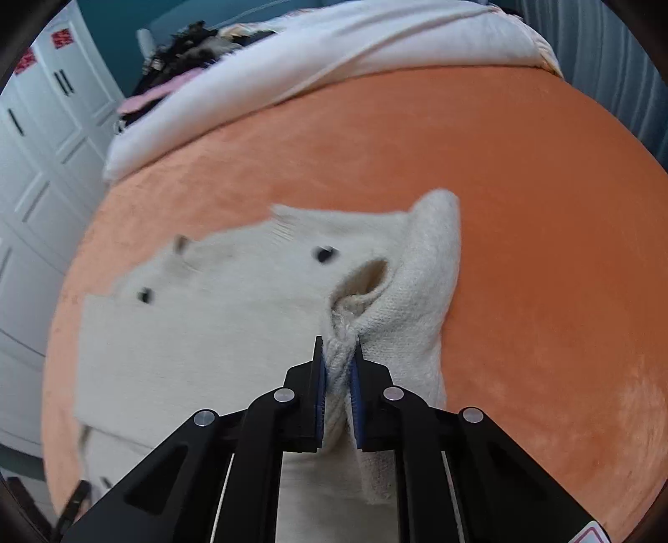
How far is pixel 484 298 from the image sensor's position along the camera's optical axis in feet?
0.609

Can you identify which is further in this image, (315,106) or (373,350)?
(315,106)

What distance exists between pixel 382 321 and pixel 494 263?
0.445ft

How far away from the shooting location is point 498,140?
11.15 inches

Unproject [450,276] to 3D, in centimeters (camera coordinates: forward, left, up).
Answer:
(16.3, -7.8, 0.3)

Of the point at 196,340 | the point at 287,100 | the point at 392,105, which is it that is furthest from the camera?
the point at 287,100

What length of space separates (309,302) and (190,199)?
0.299 m

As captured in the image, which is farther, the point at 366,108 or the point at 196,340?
the point at 366,108

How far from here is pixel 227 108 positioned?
46.6 centimetres

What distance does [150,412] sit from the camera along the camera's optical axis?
0.594 feet

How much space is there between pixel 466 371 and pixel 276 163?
0.345 meters

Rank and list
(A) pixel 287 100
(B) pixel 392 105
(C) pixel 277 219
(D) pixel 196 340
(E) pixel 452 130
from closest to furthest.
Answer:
(D) pixel 196 340 → (C) pixel 277 219 → (E) pixel 452 130 → (B) pixel 392 105 → (A) pixel 287 100

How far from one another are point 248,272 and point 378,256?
0.122 metres

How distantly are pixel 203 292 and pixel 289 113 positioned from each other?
40.6cm

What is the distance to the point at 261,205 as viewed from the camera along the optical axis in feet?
0.973

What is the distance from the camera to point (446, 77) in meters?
0.436

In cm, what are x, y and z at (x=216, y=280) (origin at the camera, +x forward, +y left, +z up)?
(23.9, 11.9, 0.1)

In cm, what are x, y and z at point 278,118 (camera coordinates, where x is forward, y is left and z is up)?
(43.6, 11.5, 32.6)

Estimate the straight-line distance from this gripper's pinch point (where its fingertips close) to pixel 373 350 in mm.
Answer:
21

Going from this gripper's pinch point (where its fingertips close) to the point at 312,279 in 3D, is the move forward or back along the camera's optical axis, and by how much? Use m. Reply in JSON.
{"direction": "forward", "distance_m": 0.086}

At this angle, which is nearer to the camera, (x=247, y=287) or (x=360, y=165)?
(x=247, y=287)

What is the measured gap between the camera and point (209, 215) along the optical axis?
1.032ft

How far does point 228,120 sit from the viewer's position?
49.5 cm

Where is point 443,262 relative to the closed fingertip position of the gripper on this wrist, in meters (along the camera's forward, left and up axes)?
(0.031, -0.070, 0.049)

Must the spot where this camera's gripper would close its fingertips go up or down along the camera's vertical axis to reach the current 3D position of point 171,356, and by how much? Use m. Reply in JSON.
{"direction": "down", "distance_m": 0.036}

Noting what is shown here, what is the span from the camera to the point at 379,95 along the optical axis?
1.333ft

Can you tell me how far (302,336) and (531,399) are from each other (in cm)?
18.7
